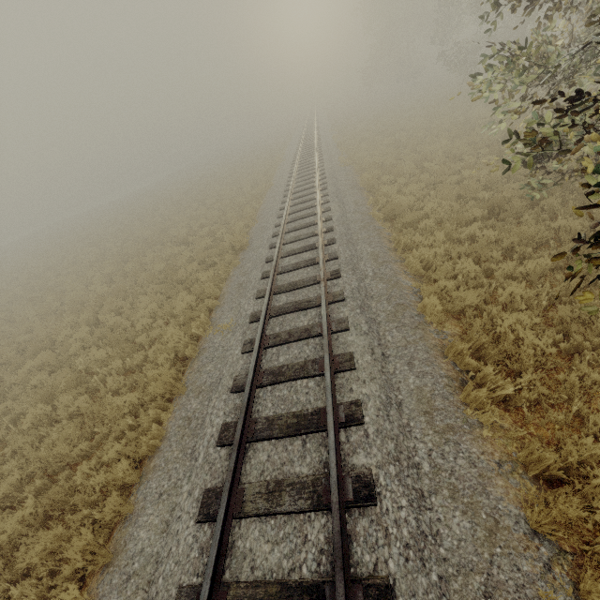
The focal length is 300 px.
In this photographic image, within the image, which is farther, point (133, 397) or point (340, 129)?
point (340, 129)

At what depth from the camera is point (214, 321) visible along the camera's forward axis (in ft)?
28.9

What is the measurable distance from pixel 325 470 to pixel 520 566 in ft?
7.29

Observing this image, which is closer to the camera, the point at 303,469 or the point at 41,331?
the point at 303,469

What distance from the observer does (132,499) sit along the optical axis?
5.13 m

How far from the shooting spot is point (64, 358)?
409 inches

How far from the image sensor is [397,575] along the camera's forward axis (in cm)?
312

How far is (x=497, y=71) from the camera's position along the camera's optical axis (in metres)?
5.80

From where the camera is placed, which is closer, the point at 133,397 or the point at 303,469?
the point at 303,469

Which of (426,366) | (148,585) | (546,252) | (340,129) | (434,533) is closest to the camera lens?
(434,533)

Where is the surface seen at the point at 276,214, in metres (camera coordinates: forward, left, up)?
(14.52, 1.16, 4.15)

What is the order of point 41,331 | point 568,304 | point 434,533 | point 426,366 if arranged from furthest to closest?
point 41,331 → point 568,304 → point 426,366 → point 434,533

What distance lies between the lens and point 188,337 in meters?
9.01

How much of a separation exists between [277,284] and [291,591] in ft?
22.0

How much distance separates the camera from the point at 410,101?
31.1 meters

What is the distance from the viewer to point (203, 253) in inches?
535

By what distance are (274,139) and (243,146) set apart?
10.6m

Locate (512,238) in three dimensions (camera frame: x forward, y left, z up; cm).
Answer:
(735, -520, 150)

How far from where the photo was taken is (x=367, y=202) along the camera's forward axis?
12.7 m

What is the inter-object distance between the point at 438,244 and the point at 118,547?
9469mm

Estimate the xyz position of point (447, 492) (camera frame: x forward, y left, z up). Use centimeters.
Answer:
(368, -181, -236)
